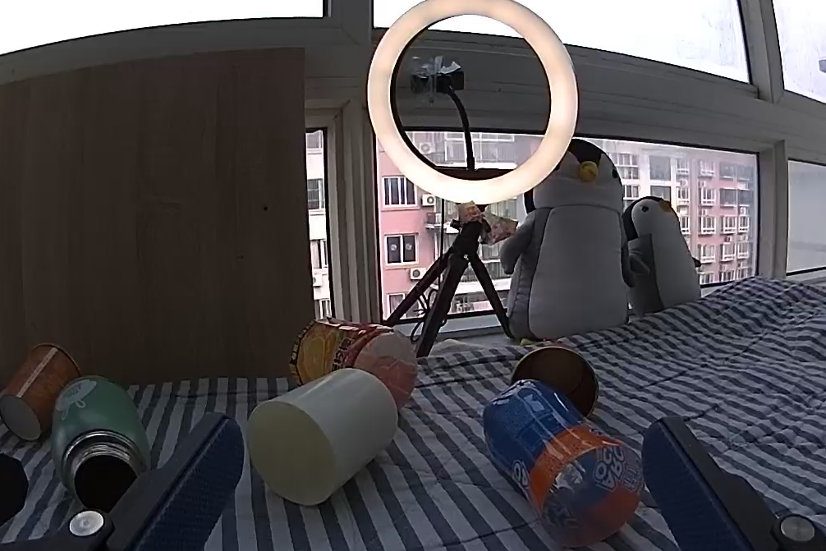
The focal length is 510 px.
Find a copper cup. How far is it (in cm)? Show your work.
Location: (558, 366)
Endpoints: (524, 356), (598, 392)
Size in pixels = √((598 - 524)² + (392 - 356)²) = 82 px
Real size ≈ 6.9 cm
Depth = focal length × real size / size in pixels = 510 × 6.9 / 82 = 42.9 cm
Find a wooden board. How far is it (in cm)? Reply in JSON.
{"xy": [120, 214], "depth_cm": 51.6}
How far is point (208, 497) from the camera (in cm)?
8.8
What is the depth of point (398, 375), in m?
0.452
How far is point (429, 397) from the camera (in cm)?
49.2
